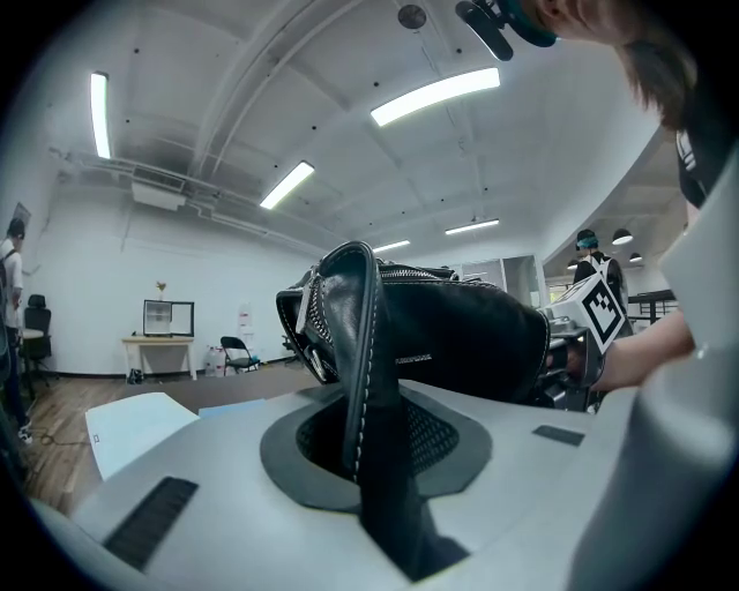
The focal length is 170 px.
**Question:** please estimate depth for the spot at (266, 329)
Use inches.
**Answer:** From where the picture was taken, the spot at (266, 329) is about 136.6 in away.

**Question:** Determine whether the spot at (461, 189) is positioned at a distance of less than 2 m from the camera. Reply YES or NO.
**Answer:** NO

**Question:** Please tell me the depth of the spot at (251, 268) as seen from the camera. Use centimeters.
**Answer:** From where the picture was taken, the spot at (251, 268) is about 335.7 cm away.

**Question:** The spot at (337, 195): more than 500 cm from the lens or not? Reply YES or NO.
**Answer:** NO

